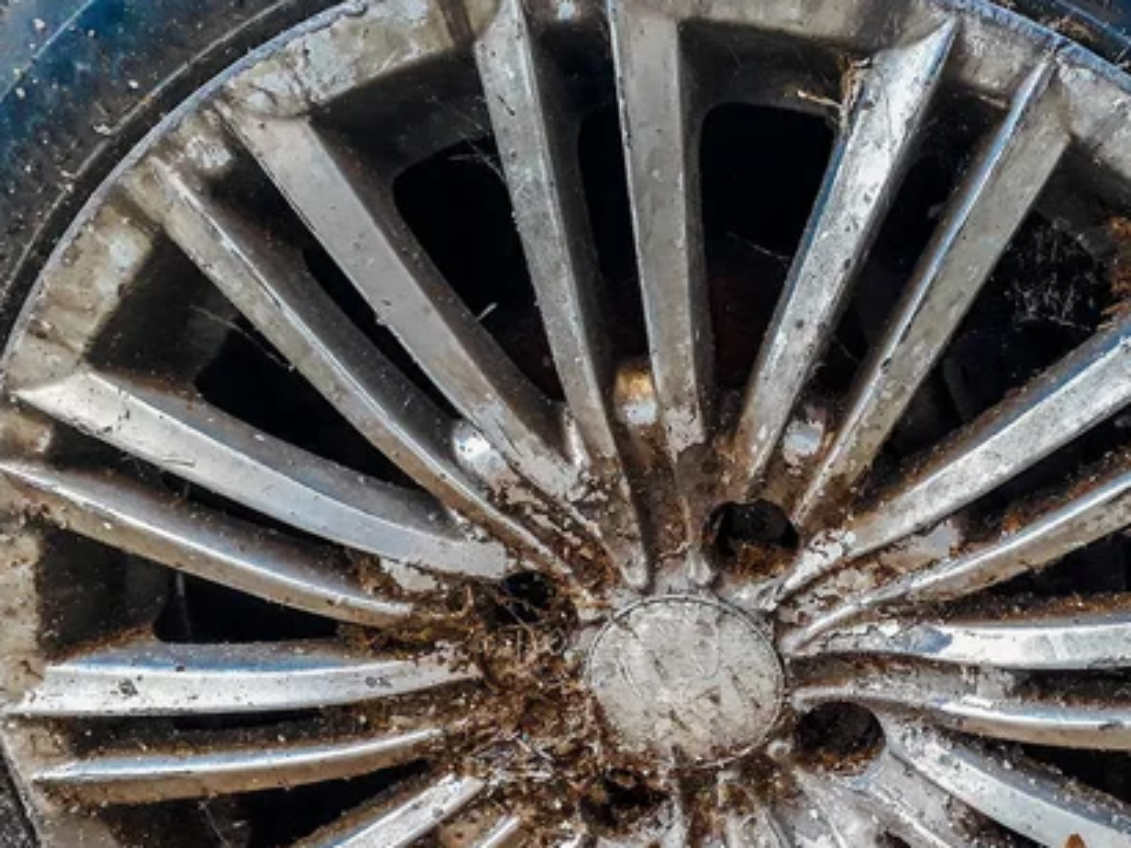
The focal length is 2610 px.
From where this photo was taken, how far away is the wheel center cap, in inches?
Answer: 29.7 in
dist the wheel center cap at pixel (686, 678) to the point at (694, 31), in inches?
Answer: 7.2 in
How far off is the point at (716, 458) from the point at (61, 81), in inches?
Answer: 8.4 in
